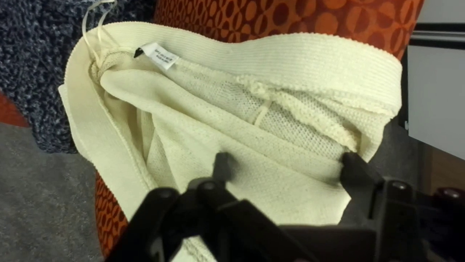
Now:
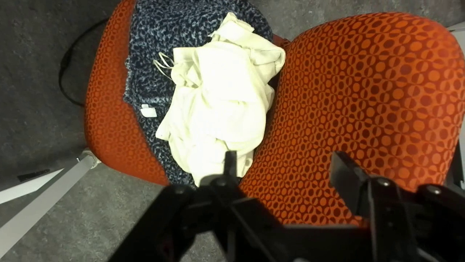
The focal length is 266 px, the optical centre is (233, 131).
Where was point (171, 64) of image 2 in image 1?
out of view
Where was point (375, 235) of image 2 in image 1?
on the gripper
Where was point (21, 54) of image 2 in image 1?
out of view
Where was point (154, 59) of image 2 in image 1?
out of view
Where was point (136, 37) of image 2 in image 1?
out of view
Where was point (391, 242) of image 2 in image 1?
on the gripper
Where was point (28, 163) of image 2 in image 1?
out of view
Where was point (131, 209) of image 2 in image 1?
[34, 166]
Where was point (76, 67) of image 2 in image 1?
out of view
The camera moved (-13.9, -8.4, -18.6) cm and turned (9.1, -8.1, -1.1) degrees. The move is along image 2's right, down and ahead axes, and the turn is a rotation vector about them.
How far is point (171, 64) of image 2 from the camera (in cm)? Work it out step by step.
Match in image 1: out of view, so can't triangulate
Estimated depth: about 58.7 cm
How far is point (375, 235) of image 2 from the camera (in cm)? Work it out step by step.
Match in image 1: it moves with the camera, so can't triangulate
Estimated depth: about 8.1 cm
